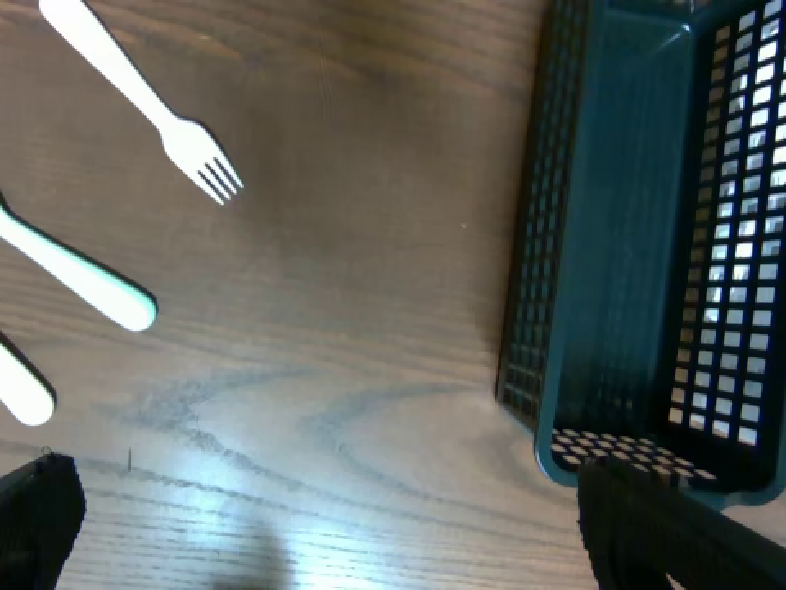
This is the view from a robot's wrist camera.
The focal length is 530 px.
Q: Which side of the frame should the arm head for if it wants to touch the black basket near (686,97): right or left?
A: right
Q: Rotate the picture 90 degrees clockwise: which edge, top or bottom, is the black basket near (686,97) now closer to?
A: bottom
